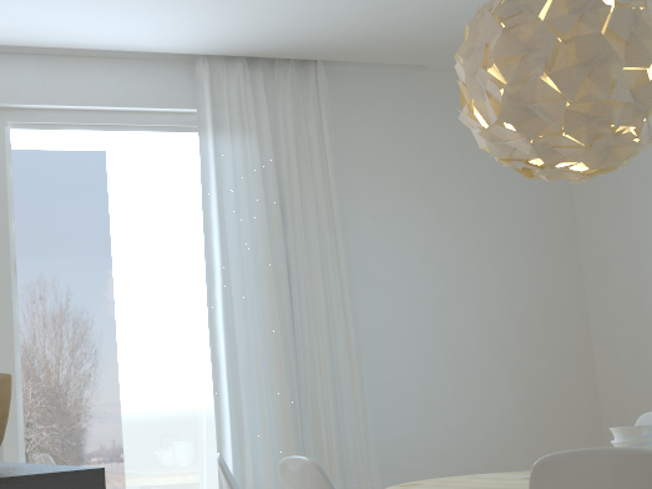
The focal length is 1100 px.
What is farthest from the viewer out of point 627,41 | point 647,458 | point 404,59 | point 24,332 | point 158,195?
point 404,59

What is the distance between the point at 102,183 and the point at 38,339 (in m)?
0.78

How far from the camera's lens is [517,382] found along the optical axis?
567cm

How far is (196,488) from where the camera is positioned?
500cm

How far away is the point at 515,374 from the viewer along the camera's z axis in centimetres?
568

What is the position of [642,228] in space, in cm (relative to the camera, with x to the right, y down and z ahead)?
(156, -8, 552)

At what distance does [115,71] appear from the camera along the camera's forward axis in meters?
5.09

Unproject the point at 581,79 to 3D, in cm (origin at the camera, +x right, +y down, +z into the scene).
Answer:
(67, -44, 293)

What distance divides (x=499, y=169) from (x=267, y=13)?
5.67 feet

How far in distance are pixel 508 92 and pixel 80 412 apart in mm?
2689

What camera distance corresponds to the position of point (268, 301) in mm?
5103

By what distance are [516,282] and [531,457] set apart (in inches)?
35.1

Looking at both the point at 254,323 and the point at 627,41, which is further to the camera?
the point at 254,323

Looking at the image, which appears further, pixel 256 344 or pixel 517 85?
pixel 256 344

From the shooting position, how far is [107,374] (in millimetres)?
4928

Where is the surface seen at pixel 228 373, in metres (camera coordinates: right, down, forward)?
(-0.44, 0.58, 4.97)

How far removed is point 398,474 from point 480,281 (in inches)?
42.7

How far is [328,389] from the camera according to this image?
16.8ft

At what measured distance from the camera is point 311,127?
17.7 ft

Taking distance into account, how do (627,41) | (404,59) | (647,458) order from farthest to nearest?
(404,59) → (627,41) → (647,458)

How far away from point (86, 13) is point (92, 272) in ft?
3.87

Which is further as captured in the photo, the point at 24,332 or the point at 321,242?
the point at 321,242

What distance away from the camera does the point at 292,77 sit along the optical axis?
539 cm
